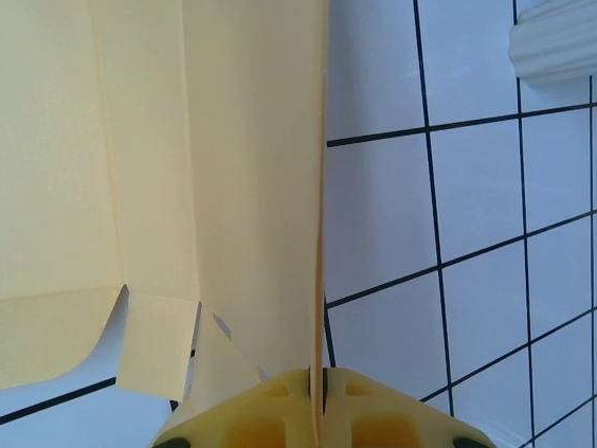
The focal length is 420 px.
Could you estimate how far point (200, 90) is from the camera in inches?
6.90

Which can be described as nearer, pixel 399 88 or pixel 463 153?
pixel 399 88

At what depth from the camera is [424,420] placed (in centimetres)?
6.5

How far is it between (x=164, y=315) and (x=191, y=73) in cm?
11.2

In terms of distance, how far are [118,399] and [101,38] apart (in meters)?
0.171

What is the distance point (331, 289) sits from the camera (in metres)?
0.265

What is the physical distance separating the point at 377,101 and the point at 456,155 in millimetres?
79

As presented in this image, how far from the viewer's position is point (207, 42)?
0.164 metres

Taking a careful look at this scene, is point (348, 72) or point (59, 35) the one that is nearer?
point (59, 35)

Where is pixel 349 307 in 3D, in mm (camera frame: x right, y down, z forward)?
(34, 55, 272)

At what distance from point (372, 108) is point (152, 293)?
17.1cm

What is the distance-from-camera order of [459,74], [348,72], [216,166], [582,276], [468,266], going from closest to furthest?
[216,166] < [348,72] < [459,74] < [468,266] < [582,276]

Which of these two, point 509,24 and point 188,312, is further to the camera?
point 509,24

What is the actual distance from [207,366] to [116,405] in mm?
58

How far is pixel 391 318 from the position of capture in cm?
28.9

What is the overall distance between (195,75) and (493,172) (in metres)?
0.244

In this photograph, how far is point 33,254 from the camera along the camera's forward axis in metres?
0.186

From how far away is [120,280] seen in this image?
0.199m

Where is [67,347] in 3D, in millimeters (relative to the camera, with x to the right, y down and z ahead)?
(-104, 56, 188)

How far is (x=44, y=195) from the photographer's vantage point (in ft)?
0.610

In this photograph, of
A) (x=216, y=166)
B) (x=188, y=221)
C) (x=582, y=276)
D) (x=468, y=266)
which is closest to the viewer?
(x=216, y=166)

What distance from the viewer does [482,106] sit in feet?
1.020

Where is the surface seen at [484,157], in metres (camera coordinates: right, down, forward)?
(0.142, -0.051, 0.317)
